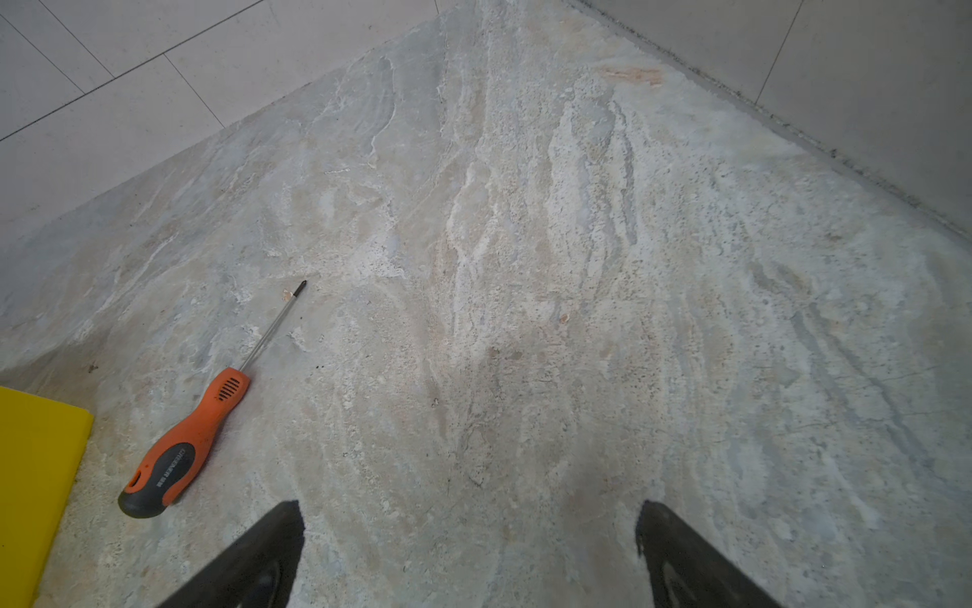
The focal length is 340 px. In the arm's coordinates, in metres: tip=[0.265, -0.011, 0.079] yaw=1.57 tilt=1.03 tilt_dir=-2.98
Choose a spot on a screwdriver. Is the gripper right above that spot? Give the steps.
Screwdriver: at (210, 411)
Going straight down, the gripper lands at: (508, 526)
Gap right in the picture ≈ -0.172 m
Gap up in the picture ≈ 0.059 m
Picture right, in the arm's axes = (cos(yaw), sin(yaw)) = (cos(1.57), sin(1.57)) = (0.001, 1.000)
Picture up, in the arm's axes = (-sin(yaw), cos(yaw)) = (-1.000, 0.001)
Move = gap right × picture right + gap up × picture up = -0.172 × (0.001, 1.000) + 0.059 × (-1.000, 0.001) = (-0.059, -0.172) m
Target = tip + move = (0.265, -0.011) + (-0.059, -0.172) = (0.206, -0.183) m
Distance to move = √((-0.059)² + (-0.172)²) = 0.182 m
Lined up (within 0.02 m)? 0.182 ≥ 0.02, so no
